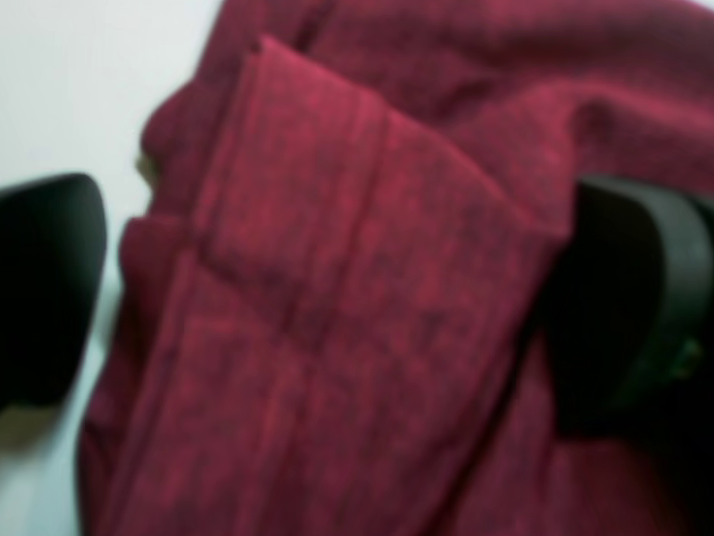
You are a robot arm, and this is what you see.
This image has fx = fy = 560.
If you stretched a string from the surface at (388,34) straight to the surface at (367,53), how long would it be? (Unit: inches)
0.2 inches

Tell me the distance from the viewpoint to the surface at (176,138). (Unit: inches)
4.2 inches

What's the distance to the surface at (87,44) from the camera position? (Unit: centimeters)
11.8 centimeters

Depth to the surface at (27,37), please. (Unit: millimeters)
117 millimeters

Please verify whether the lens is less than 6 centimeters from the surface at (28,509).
no

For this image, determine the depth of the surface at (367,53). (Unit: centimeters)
9.9 centimeters

